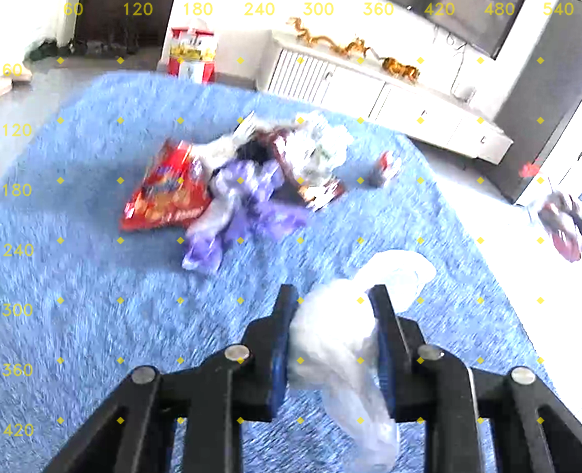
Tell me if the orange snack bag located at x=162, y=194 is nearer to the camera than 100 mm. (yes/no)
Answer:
no
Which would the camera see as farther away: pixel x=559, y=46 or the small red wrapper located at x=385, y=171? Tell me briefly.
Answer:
Farther: pixel x=559, y=46
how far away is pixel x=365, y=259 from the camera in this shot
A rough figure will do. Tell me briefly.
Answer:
Roughly 309 mm.
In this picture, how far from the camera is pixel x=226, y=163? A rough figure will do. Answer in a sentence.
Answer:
The depth is 281 mm.
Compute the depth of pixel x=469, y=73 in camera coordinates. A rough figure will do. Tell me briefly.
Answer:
1724 mm, roughly.
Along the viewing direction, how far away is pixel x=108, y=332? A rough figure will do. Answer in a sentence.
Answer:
Pixel x=108, y=332 sits about 185 mm away.
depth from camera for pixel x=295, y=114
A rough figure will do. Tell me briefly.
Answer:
500 mm from the camera.
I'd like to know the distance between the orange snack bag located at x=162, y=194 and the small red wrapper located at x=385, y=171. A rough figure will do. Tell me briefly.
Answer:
Roughly 283 mm in a straight line.
